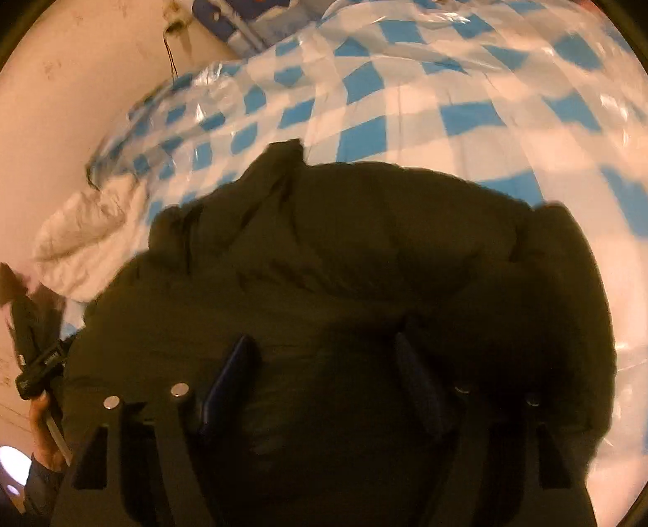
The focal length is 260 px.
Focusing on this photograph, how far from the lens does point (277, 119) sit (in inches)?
13.32

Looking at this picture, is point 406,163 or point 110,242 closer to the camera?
point 406,163

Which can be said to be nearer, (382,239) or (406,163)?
(382,239)

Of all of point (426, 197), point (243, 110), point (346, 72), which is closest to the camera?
point (426, 197)

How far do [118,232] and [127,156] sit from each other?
19.7 centimetres

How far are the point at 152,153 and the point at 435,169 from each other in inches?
22.60

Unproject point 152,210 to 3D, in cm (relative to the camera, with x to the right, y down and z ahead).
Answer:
(-34.6, -11.1, 42.9)

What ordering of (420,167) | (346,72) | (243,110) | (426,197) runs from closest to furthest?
(426,197), (420,167), (346,72), (243,110)

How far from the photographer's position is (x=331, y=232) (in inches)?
5.24

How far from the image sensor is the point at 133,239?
0.435 m

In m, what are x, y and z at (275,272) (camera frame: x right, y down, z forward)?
(-0.028, 0.005, 0.145)

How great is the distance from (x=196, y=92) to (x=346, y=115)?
43.2cm

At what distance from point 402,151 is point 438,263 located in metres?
0.129

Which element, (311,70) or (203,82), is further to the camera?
(203,82)

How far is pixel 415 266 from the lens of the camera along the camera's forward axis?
0.350 ft

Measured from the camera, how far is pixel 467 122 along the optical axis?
168 mm

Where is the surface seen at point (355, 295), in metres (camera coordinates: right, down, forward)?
(0.015, 0.016, 0.124)

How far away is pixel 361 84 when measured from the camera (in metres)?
0.260

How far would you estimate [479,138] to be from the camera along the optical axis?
0.155 meters

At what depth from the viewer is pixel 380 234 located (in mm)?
118

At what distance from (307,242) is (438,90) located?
0.216 m

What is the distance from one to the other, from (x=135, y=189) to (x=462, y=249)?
2.145ft

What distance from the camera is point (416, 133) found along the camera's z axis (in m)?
0.191
